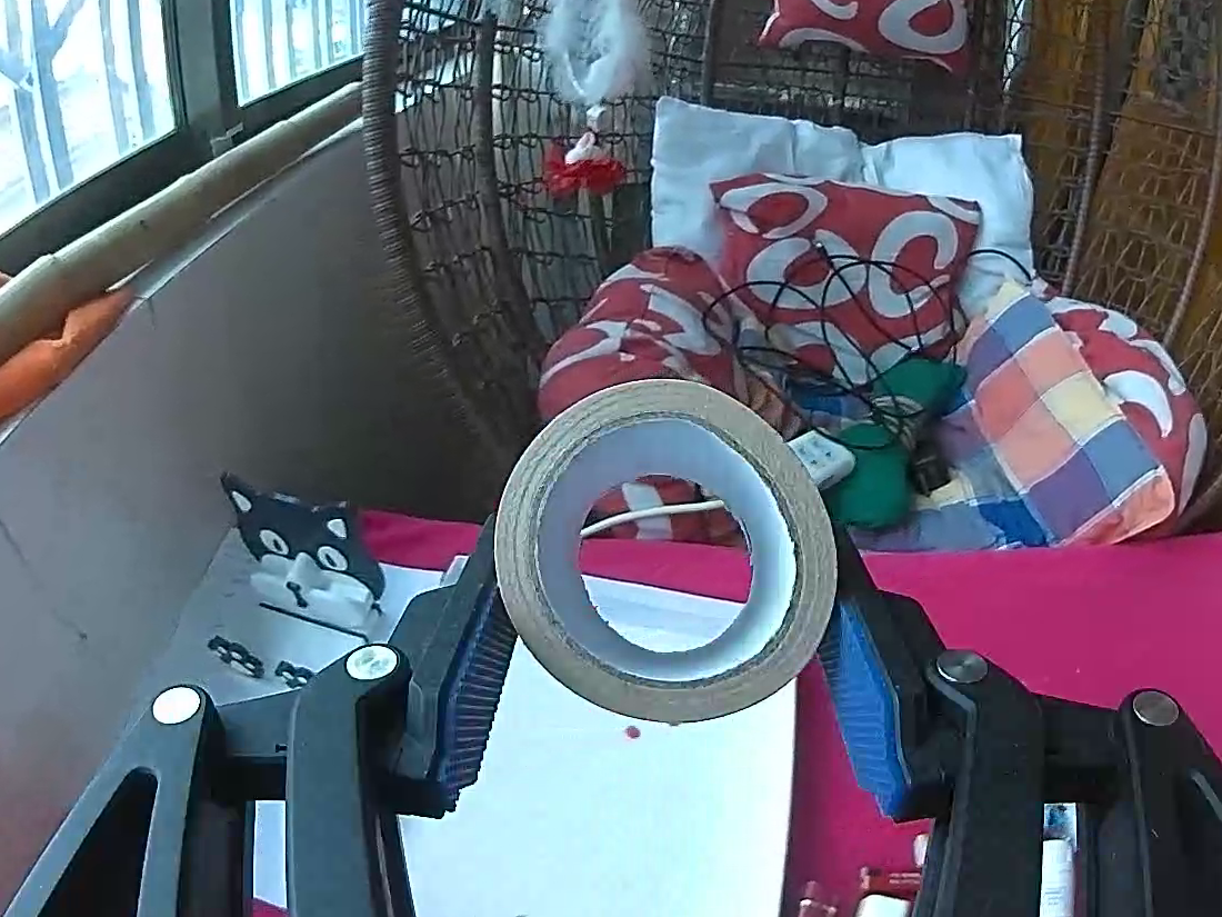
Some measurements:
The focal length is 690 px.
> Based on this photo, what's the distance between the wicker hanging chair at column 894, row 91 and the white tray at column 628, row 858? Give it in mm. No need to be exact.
1030mm
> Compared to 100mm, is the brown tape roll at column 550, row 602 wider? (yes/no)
no
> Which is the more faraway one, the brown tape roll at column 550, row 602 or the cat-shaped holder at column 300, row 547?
the cat-shaped holder
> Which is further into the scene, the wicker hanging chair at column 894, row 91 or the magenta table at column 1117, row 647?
the wicker hanging chair
